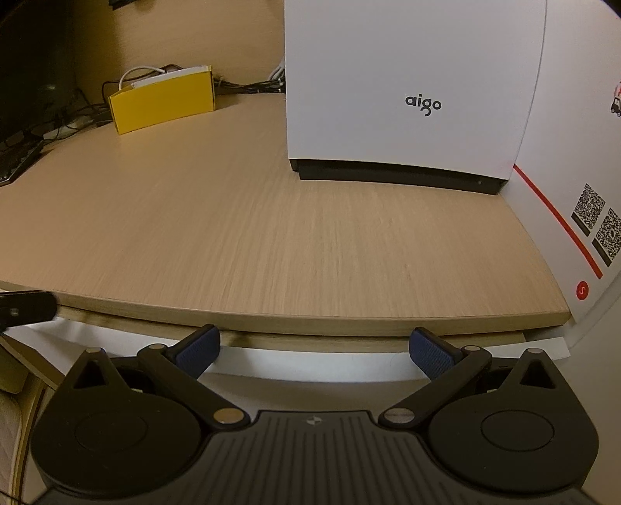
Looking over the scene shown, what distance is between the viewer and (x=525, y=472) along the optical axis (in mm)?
33

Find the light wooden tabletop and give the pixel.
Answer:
(272,241)

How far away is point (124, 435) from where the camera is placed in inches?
1.69

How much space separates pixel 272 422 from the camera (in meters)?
0.056

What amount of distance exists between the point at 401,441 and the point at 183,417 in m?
0.047

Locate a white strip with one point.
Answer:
[311,363]

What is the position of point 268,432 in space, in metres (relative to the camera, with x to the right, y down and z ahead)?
(-0.010, 0.034, 0.053)

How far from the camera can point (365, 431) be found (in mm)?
53

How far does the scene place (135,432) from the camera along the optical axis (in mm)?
45

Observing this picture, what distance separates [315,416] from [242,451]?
0.019 meters

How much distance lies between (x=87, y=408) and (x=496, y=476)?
3.50 inches

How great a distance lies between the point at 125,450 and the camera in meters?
0.039

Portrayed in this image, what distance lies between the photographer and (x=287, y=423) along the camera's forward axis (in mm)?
55

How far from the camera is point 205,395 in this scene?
0.065 metres

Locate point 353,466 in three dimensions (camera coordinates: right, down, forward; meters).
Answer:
(0.007, 0.036, 0.043)
